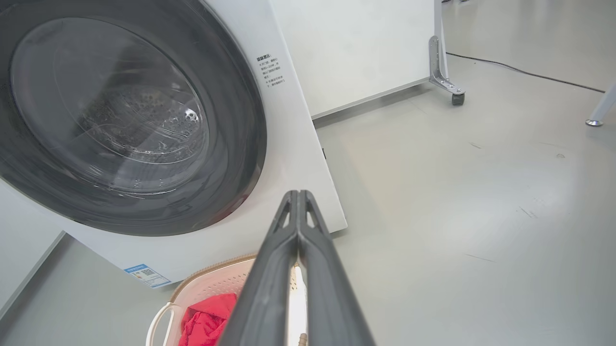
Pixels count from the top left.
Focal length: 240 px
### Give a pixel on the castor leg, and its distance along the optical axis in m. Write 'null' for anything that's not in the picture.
(456, 97), 0.874 m

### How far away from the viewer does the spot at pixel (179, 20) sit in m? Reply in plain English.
The camera depth at the spot at pixel (179, 20) is 0.299 m.

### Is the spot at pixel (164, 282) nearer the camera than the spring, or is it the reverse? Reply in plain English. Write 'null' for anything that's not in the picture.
null

